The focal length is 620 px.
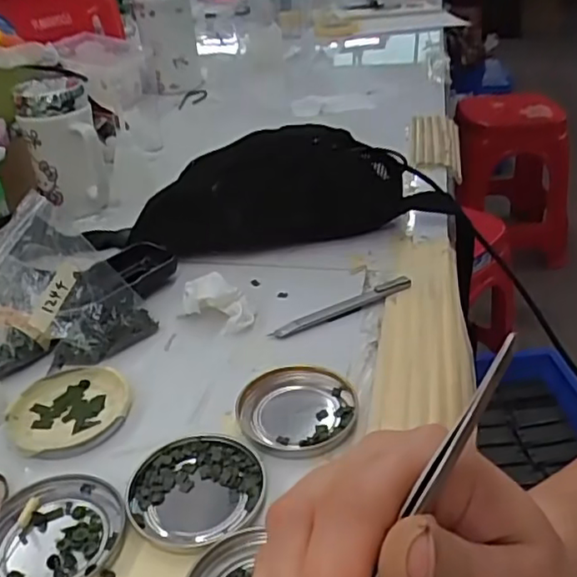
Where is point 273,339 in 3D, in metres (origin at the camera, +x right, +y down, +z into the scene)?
(-0.011, 0.040, 0.485)

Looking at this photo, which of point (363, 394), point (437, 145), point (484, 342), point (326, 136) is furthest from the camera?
point (484, 342)

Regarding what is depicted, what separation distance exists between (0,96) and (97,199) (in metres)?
0.141

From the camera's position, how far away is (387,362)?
17.22 inches

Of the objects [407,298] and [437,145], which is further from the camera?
[437,145]

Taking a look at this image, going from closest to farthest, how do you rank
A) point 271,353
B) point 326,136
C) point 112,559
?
1. point 112,559
2. point 271,353
3. point 326,136

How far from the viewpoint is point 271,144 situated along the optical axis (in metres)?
0.579

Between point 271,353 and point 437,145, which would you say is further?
point 437,145

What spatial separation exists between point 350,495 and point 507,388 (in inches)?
41.05

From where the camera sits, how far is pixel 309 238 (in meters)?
0.615

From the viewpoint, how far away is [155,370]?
0.475 meters

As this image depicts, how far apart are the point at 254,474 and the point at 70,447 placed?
124mm

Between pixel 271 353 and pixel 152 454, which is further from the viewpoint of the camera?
pixel 271 353

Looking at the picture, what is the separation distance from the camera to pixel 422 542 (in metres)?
0.135

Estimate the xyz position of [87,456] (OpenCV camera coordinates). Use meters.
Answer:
(-0.129, 0.107, 0.394)

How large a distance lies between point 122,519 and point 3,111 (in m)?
0.486

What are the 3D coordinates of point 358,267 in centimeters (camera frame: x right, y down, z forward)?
(6.5, -2.0, 57.4)

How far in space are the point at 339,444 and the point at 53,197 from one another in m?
0.466

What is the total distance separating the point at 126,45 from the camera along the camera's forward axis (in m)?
1.096

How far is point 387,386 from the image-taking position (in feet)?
1.383

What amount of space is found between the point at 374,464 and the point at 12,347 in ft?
1.233

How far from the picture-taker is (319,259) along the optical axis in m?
0.594

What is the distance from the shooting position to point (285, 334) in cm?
49.0
